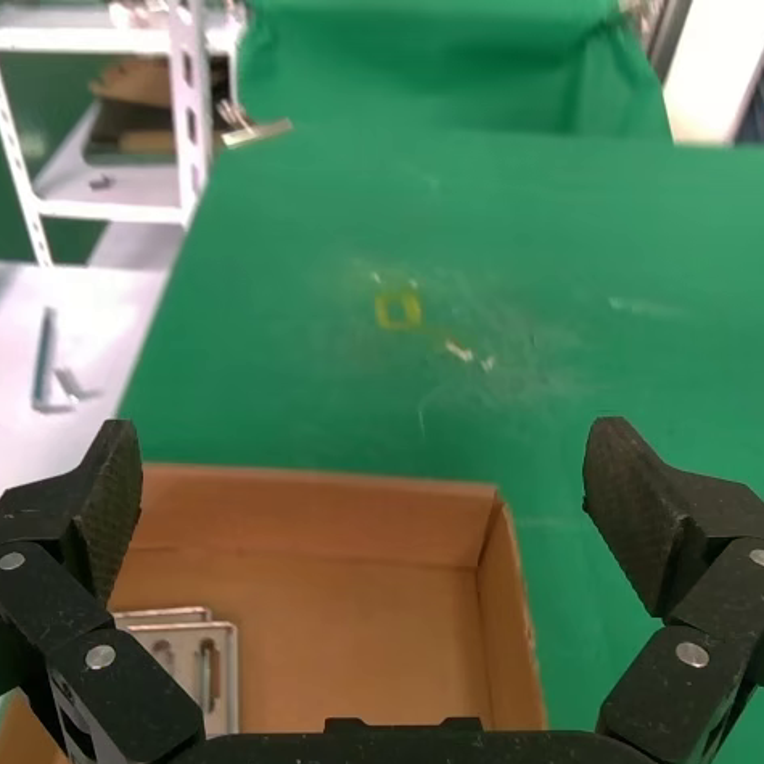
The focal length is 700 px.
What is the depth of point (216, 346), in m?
0.45
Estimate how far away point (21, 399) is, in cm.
56.6
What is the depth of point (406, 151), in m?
0.66
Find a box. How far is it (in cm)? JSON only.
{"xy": [354, 566], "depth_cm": 33.1}
